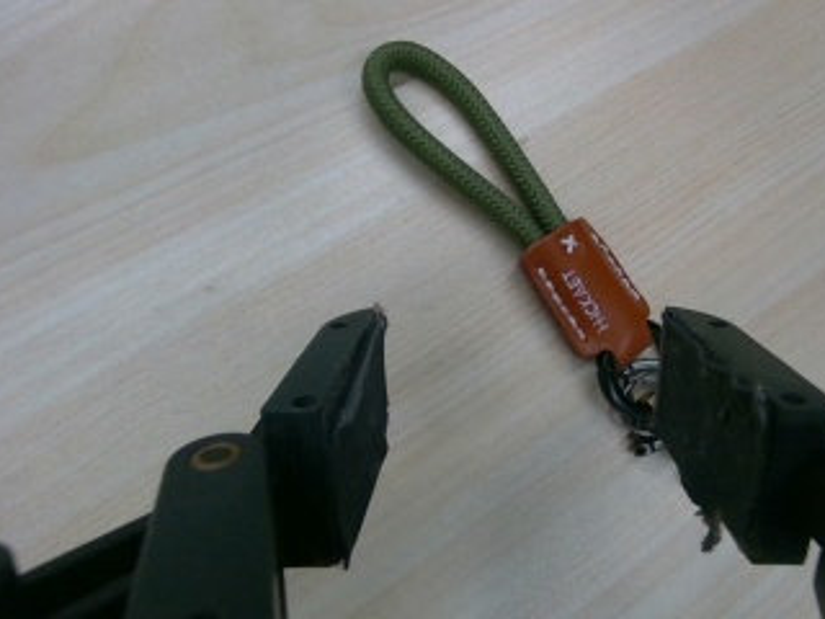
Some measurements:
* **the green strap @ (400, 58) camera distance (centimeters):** 14.7
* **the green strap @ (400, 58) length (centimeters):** 6.5
